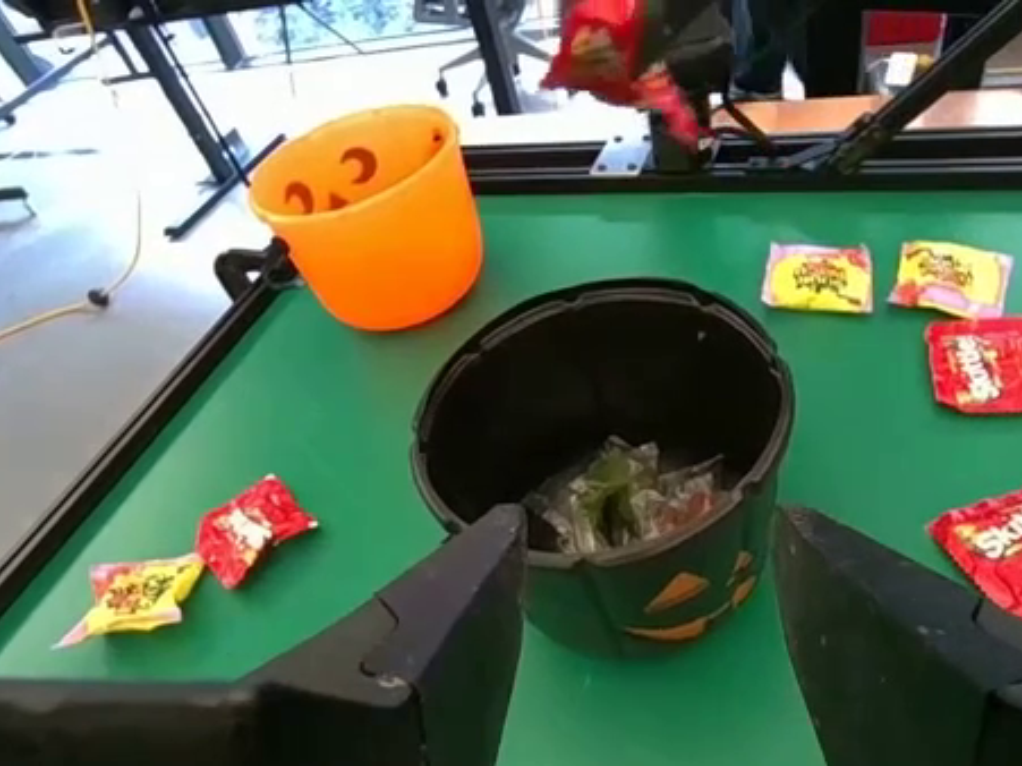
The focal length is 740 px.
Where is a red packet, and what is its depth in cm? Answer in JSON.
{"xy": [263, 517], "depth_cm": 50.1}
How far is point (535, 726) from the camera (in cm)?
37.3
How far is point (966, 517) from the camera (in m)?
0.394
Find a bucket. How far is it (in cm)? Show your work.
Location: (399, 282)
Endpoints: (286, 242), (471, 199)
Apparent span = √((471 - 286)² + (242 - 199)²) = 190 px
Physical span ≈ 14.7 cm
Distance = focal length · physical span / apparent span = 740 · 14.7 / 190 = 57.3 cm
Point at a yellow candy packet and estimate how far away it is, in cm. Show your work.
Location: (816, 275)
Endpoints: (765, 276), (871, 279)
Apparent span = √((871 - 765)² + (279 - 276)²) = 106 px
Physical span ≈ 7.6 cm
Distance = focal length · physical span / apparent span = 740 · 7.6 / 106 = 53.1 cm
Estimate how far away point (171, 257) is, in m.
2.650
